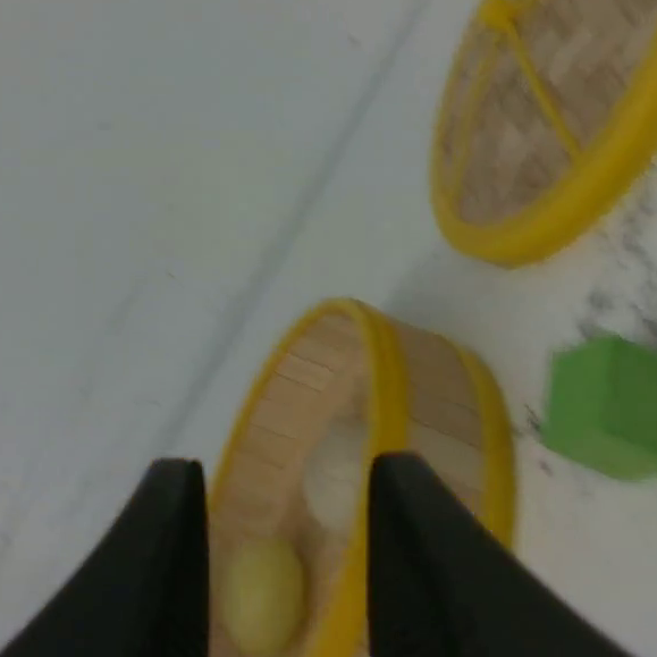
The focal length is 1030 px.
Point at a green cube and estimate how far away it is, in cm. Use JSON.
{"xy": [615, 417], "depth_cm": 33.7}
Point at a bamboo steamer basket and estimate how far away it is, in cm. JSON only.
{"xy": [394, 369], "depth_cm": 44.3}
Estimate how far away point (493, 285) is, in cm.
51.1
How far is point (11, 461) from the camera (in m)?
1.051
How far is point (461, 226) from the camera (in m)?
0.521
